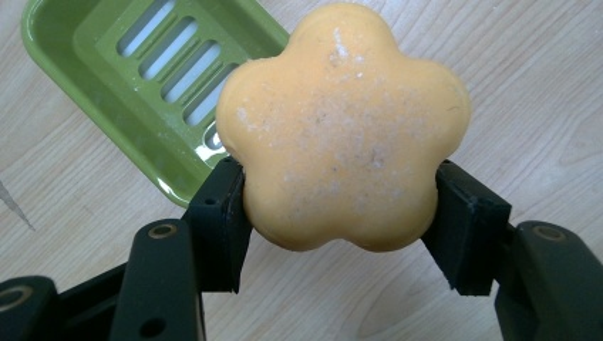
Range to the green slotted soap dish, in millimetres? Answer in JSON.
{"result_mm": 167}
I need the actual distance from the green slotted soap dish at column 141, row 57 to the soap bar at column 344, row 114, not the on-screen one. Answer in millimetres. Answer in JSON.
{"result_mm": 144}
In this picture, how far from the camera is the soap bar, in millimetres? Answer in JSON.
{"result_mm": 72}
